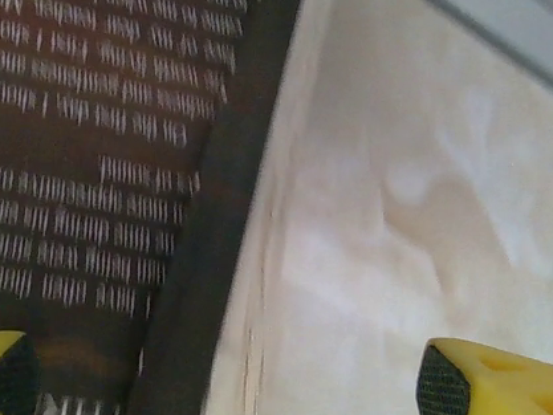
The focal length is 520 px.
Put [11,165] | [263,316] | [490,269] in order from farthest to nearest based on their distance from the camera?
[490,269]
[263,316]
[11,165]

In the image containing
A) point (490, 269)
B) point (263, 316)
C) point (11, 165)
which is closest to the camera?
point (11, 165)

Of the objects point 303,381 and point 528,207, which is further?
point 528,207

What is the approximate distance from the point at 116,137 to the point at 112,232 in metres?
0.020

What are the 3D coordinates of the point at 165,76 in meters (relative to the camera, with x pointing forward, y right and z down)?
(0.110, -0.024, -0.028)

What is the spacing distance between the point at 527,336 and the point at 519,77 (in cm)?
7.8

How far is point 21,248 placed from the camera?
100mm

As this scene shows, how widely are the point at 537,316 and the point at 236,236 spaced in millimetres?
105

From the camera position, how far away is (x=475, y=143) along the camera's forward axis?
0.157 metres

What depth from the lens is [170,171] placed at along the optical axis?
11.0cm

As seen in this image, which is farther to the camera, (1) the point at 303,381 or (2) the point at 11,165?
(1) the point at 303,381

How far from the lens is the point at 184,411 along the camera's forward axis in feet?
0.352

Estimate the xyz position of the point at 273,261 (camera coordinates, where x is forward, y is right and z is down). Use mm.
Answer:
(134, -1, 14)

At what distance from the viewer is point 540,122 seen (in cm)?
16.7

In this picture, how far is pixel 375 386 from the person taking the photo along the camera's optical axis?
14.5 centimetres

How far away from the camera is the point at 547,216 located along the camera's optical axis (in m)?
0.167

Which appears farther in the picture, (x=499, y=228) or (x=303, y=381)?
(x=499, y=228)

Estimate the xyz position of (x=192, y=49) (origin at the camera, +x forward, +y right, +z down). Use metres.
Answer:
(0.112, -0.018, -0.035)

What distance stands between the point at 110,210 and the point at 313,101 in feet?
0.201

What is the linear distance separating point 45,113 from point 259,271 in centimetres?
6.2

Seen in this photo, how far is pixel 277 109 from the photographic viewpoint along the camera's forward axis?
117mm

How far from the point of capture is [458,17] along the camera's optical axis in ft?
0.518

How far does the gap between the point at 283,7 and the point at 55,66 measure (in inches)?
2.03
